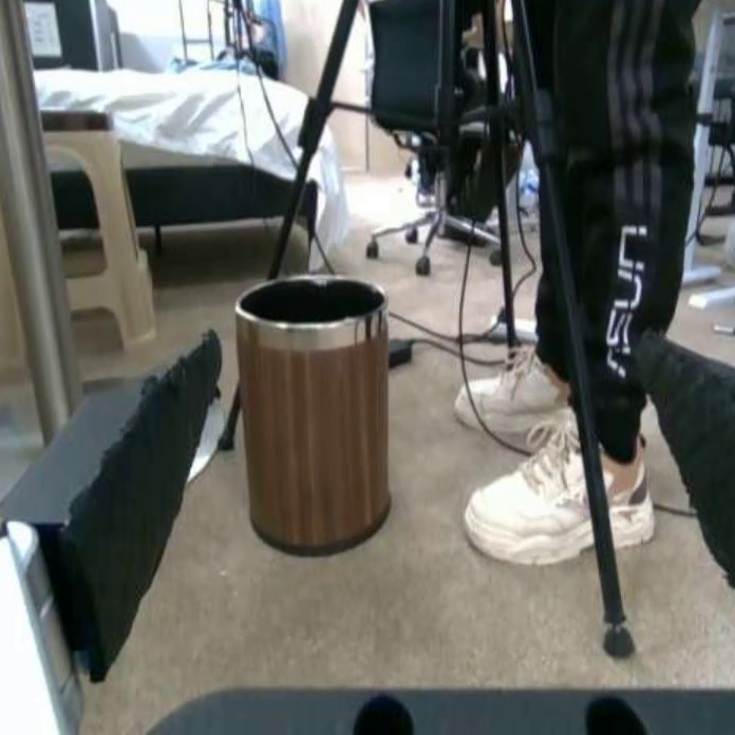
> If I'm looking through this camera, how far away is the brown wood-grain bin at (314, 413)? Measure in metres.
Roughly 0.652 m.
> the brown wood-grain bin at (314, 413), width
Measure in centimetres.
About 19.7 cm across.
